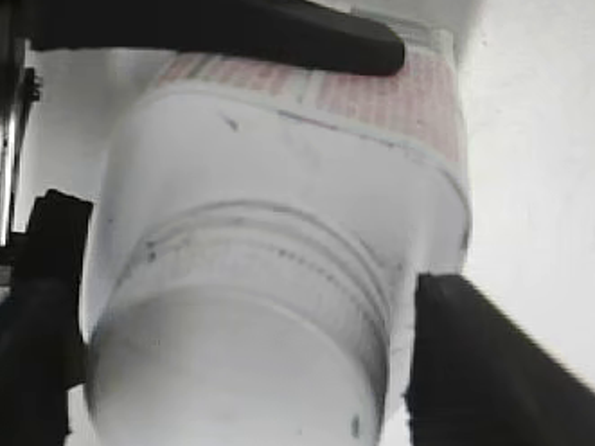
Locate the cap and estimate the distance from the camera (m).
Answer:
[236, 389], 0.105 m

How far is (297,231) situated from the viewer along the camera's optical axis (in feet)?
0.37

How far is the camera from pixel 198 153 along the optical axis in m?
0.12

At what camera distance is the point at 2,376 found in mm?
92

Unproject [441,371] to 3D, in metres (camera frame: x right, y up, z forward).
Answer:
(0.017, -0.018, 0.108)

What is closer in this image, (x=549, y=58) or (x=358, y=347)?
(x=358, y=347)

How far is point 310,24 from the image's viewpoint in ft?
0.48

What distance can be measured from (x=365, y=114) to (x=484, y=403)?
0.05 m

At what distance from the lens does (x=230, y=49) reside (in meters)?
0.15

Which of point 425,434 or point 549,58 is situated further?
point 549,58

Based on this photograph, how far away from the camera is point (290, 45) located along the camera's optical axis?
0.15 m

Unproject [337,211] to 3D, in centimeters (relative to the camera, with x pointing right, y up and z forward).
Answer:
(0.5, 0.2, 11.9)

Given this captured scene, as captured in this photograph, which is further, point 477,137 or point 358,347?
point 477,137

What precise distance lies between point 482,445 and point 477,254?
0.15 metres

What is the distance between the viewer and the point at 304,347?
0.10 metres

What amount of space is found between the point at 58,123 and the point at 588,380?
16.3 cm

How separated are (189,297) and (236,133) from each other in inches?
1.15

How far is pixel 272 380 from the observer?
0.341 ft
